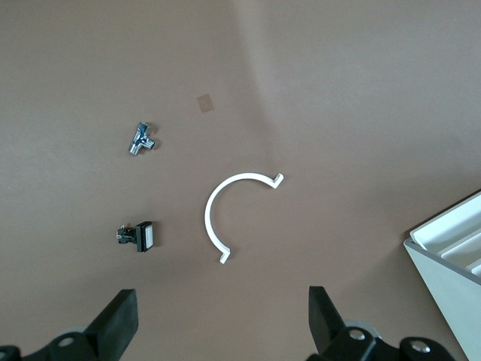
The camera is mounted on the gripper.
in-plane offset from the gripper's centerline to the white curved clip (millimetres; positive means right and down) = [68, -32]
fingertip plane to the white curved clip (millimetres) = 371
